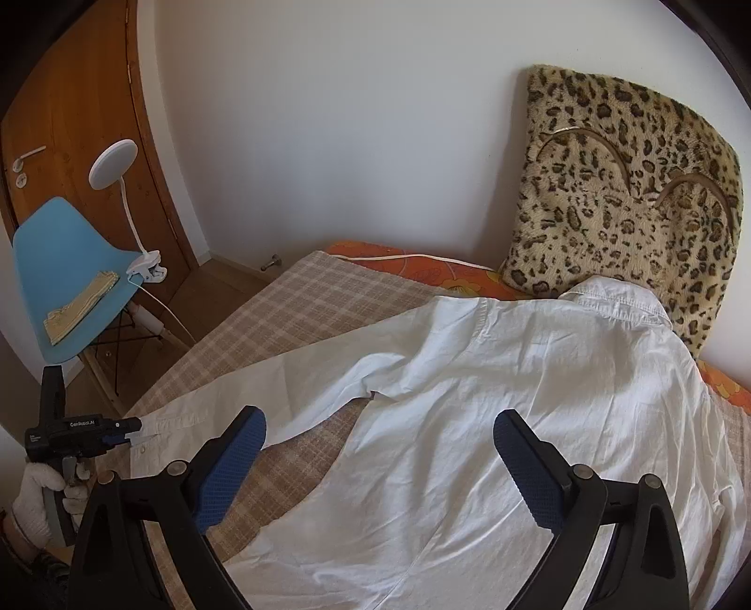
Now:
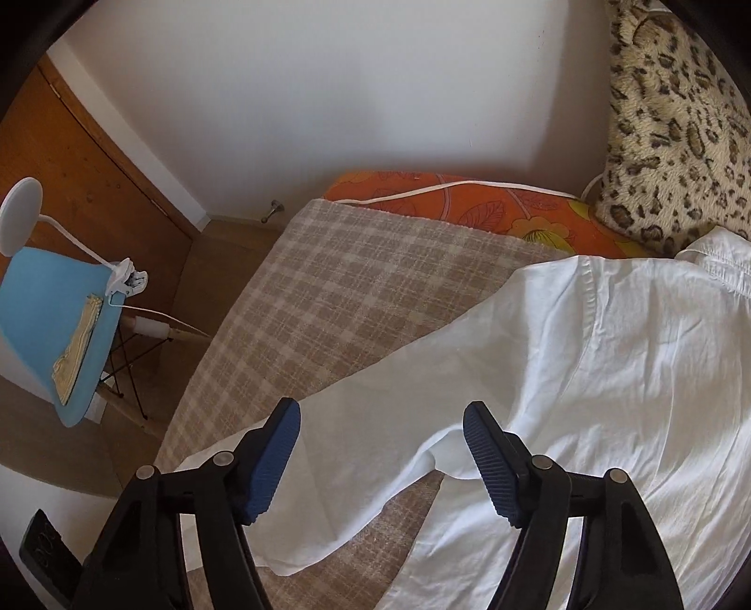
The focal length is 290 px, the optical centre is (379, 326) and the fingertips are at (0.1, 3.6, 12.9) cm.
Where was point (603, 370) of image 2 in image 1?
[484, 354]
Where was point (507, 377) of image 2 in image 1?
[417, 344]
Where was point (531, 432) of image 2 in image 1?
[428, 375]
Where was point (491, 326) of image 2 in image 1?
[413, 320]
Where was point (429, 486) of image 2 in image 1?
[359, 407]
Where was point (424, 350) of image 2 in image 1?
[372, 330]
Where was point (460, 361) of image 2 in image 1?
[392, 336]
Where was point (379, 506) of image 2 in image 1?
[323, 417]
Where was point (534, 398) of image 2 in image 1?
[433, 359]
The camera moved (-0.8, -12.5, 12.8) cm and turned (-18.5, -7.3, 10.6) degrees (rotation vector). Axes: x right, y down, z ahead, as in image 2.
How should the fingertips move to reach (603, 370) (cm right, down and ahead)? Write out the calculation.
In image 1: (484, 354)
Lens distortion: too large to triangulate
Depth ≈ 16.1 cm
Right of the camera ≈ 16.1 cm
Down from the camera ≈ 3.2 cm
Offset = (right, down, depth) − fingertips = (16.1, 3.2, 16.1) − (0.1, 3.6, 12.9) = (16.0, -0.4, 3.2) cm
Between the fingers? no
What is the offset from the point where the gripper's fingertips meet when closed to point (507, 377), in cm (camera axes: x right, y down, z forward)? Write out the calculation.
In image 1: (417, 344)
Lens distortion: small
Without the rotation = (417, 344) rotated by (18.5, 7.3, -10.6) degrees = (452, 237)
Shift in y = 237 − 377 = -140 px
Pixels from centre = 237 − 326 = -89 px
Depth = (focal length × move down − pixels from centre × move ahead) ÷ shift = (290 × (-12.5) − (-89) × 12.8) ÷ (-140) = (-3625 − (-1139.2)) ÷ (-140) = -2485.8 ÷ (-140) = 17.8 cm
Right of the camera ≈ 8.5 cm
Down from the camera ≈ 3.3 cm
Offset = (right, down, depth) − fingertips = (8.5, 3.3, 17.8) − (0.1, 3.6, 12.9) = (8.4, -0.3, 4.9) cm
Between the fingers? no
